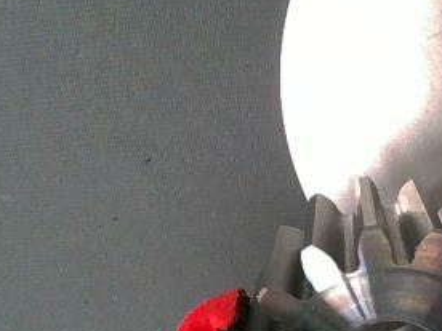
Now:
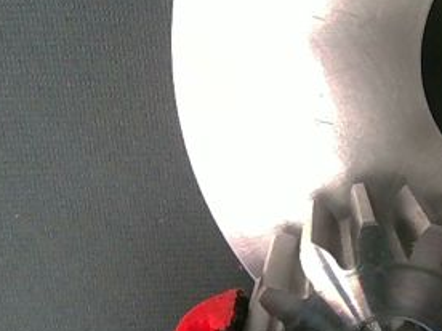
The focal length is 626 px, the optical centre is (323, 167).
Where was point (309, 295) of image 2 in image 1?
moved
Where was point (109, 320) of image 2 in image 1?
hidden
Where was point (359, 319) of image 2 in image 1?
moved
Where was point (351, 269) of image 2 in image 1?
moved
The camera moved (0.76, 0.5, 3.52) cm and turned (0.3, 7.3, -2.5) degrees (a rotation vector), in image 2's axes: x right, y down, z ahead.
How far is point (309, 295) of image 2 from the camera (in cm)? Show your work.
Same point in image 1: it moved, so can't triangulate
Estimated depth ≈ 8.7 cm
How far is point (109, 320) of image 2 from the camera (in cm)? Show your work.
Same point in image 1: hidden, so can't triangulate
Estimated depth ≈ 12.1 cm
